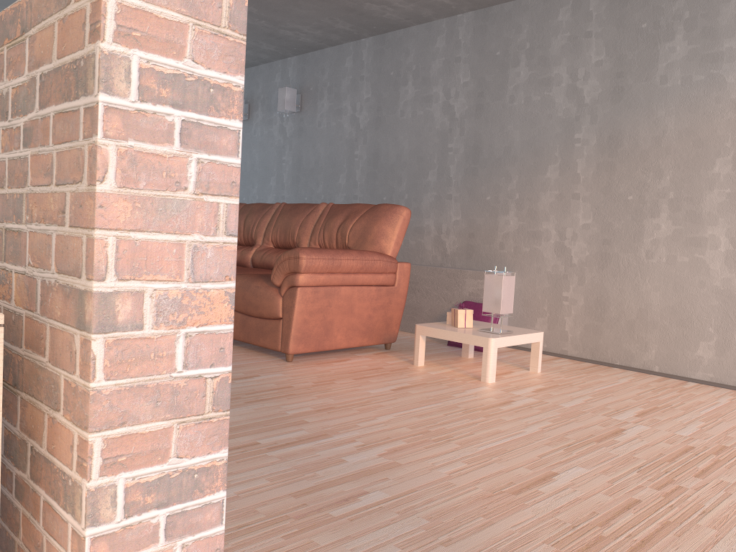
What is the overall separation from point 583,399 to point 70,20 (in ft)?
9.45

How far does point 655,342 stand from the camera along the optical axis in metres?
3.86

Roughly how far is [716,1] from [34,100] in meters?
3.88

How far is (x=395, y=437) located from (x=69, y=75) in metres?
1.83

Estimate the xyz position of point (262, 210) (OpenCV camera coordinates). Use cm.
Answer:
(-84, -52, 508)

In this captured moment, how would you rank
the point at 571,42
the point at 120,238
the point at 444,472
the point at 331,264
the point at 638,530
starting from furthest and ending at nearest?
the point at 571,42 > the point at 331,264 > the point at 444,472 > the point at 638,530 > the point at 120,238

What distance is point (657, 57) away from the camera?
3844 millimetres

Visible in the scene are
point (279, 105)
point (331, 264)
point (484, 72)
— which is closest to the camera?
point (331, 264)

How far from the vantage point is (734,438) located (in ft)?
8.50

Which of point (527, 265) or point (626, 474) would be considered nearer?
point (626, 474)

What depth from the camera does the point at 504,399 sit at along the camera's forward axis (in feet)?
9.96

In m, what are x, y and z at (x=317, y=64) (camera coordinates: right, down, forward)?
(-0.48, -2.01, 6.05)

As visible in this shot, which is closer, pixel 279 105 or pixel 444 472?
pixel 444 472

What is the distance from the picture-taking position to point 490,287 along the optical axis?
11.7ft

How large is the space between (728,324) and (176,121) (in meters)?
3.60

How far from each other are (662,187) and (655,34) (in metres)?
0.93

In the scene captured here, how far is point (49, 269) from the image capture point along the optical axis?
2.82ft

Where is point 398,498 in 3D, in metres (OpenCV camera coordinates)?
(0.09, 0.63, 1.81)

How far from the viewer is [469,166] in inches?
190

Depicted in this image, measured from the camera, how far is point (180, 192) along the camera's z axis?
0.83 meters

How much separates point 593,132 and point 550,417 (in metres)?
2.17

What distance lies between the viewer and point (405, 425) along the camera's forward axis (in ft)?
8.24

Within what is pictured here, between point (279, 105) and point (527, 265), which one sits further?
point (279, 105)
